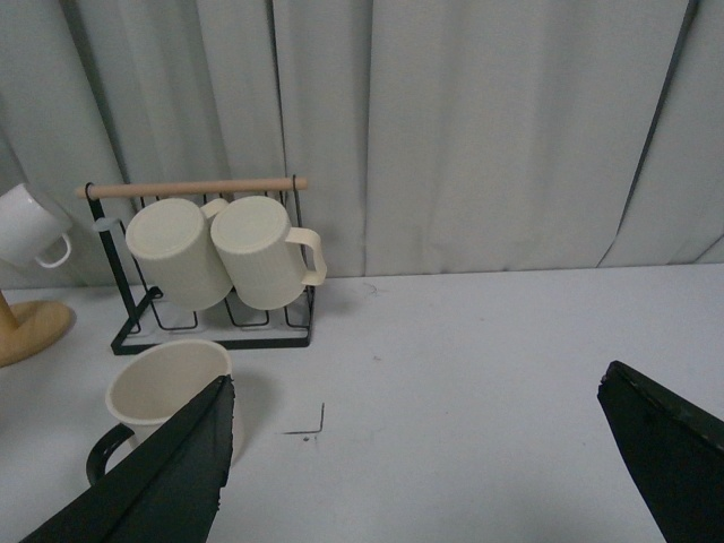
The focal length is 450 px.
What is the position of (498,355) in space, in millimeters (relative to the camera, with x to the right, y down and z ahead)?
(148, 86, 493)

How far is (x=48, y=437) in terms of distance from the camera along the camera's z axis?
1.342ft

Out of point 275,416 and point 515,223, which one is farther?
point 515,223

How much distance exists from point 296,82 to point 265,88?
0.034 meters

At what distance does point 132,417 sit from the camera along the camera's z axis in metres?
0.335

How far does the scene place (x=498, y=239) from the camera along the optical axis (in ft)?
1.974

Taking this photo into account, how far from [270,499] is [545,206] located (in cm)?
45.9

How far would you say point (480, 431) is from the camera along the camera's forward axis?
40.7 cm

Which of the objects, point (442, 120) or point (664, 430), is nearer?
point (664, 430)

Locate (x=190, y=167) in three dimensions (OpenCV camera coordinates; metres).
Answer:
(-0.202, -0.128, 0.525)

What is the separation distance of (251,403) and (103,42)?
396 millimetres

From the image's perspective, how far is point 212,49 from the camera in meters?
0.444

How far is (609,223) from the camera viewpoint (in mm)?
585

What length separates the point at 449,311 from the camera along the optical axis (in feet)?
1.850

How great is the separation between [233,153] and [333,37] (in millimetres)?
164

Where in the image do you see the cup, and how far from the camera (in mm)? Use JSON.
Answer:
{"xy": [171, 390], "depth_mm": 392}

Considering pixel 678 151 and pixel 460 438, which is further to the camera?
pixel 678 151

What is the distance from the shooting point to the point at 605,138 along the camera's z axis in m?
0.516
